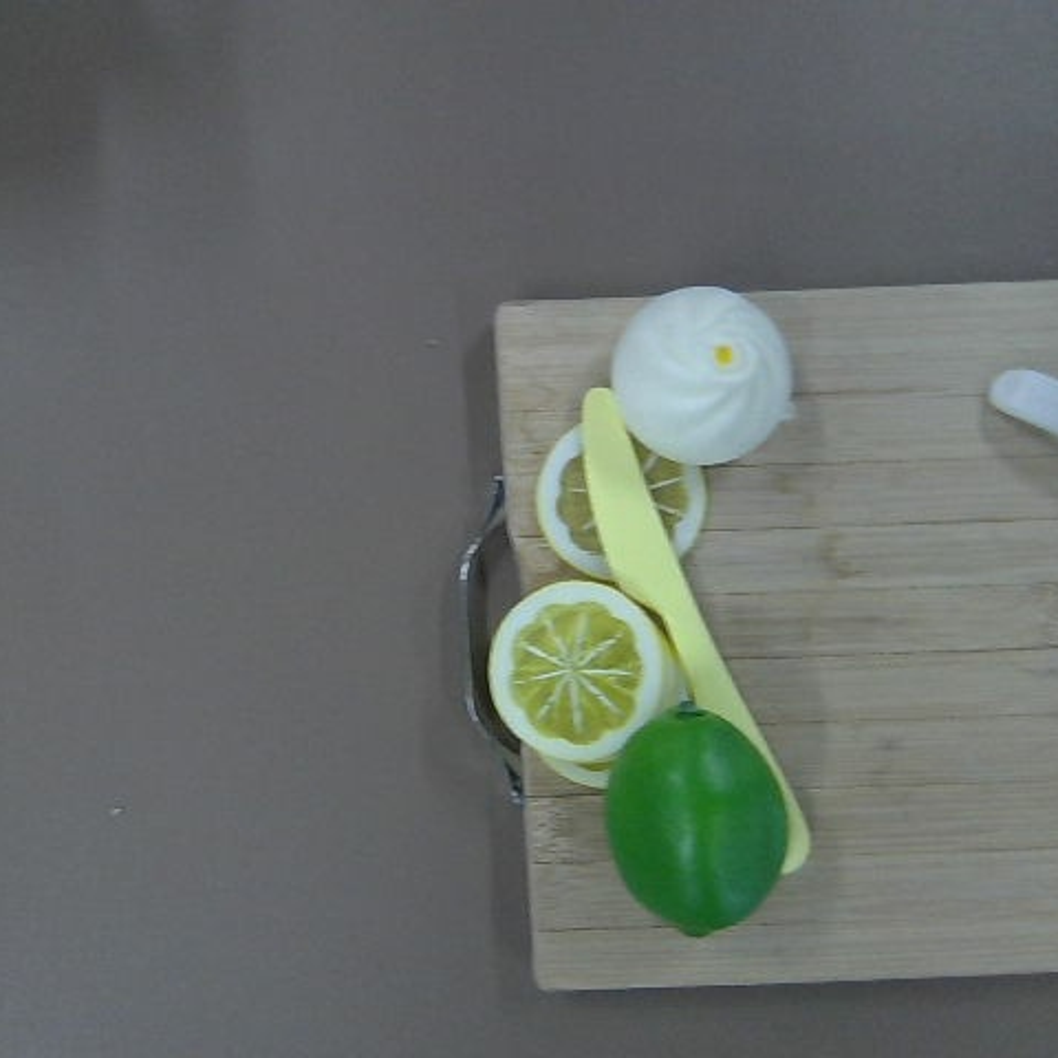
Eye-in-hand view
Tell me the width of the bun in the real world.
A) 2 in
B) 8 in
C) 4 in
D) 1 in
A)
